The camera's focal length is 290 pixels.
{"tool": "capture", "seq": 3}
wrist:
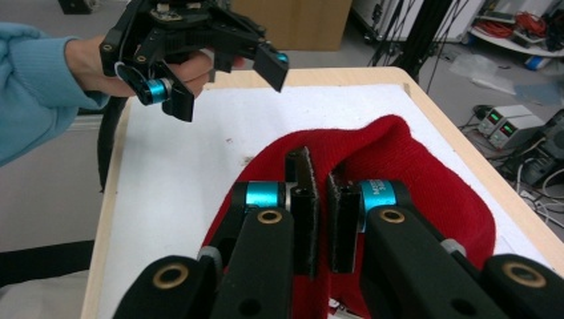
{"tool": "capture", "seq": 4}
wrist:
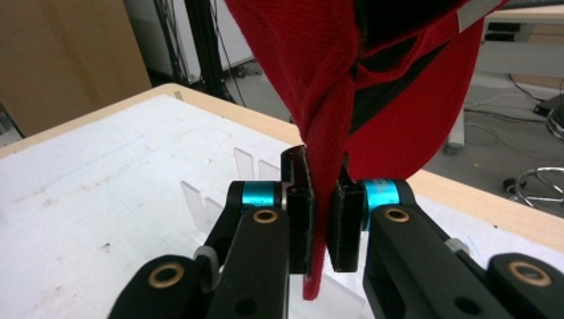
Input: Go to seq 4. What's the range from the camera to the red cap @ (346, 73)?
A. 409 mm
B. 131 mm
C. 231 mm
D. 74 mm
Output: D
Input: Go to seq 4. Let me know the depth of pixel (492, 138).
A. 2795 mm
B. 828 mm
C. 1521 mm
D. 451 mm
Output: C
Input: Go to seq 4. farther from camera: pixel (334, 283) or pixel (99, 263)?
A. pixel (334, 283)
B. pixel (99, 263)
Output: B
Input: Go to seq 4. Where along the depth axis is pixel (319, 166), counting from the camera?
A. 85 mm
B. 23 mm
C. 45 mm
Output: A
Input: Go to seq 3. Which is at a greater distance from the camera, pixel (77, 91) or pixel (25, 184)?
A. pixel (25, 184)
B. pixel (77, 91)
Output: A
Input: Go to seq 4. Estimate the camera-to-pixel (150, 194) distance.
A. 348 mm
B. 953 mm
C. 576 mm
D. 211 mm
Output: A
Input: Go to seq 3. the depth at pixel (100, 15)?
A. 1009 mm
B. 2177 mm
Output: B
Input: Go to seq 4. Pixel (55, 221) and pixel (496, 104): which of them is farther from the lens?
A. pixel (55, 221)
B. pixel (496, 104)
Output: B
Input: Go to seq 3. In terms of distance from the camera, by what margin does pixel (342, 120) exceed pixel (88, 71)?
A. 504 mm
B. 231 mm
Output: B
